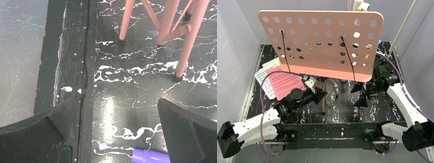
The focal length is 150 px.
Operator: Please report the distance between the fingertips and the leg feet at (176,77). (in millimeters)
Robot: 220 mm
